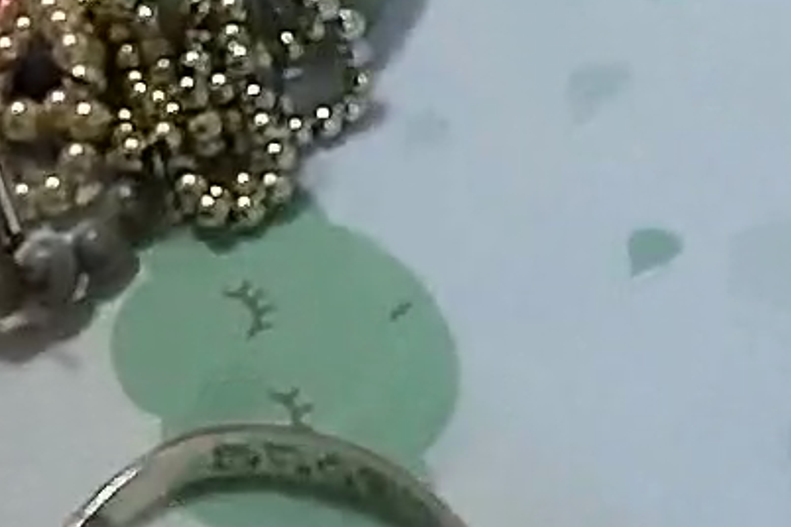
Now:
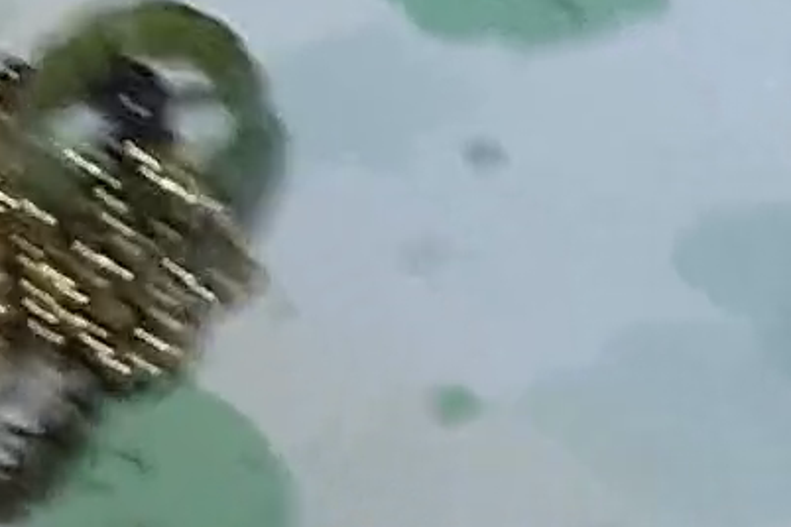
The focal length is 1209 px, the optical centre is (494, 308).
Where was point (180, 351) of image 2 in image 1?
[307, 175]
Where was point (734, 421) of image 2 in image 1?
out of view
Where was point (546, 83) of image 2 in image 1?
out of view
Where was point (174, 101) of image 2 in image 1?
out of view
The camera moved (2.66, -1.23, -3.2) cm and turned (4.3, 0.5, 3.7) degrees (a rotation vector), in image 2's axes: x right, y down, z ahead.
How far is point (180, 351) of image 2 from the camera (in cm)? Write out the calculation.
Same point in image 1: (307, 175)
Lens distortion: too large to triangulate
Depth by eye ~ 21.7 cm
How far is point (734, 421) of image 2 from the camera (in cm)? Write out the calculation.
Same point in image 1: out of view, so can't triangulate
Depth by eye ~ 18.3 cm
